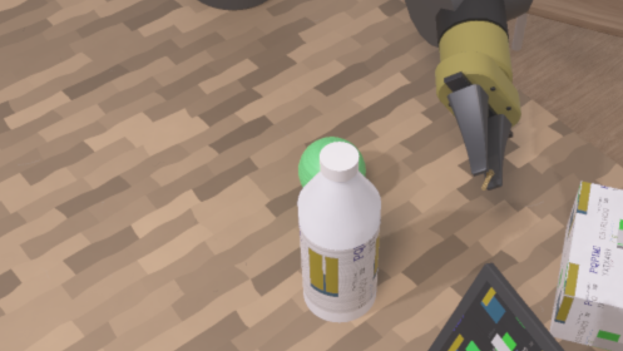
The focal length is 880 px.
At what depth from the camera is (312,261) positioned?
0.735 m

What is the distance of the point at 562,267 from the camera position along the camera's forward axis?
0.797m

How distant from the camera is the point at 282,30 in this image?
1.060 metres

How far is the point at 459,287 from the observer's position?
2.663 ft

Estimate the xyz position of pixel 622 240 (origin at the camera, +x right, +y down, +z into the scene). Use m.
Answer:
(0.276, 0.057, 0.756)

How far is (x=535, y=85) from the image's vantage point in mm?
2325

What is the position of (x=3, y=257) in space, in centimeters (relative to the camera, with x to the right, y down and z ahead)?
(-28.9, 7.8, 85.1)

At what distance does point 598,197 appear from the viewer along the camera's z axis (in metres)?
0.788

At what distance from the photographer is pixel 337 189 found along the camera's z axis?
68.0 centimetres

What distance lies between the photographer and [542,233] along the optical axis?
85.0 cm

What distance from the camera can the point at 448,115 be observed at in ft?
3.148
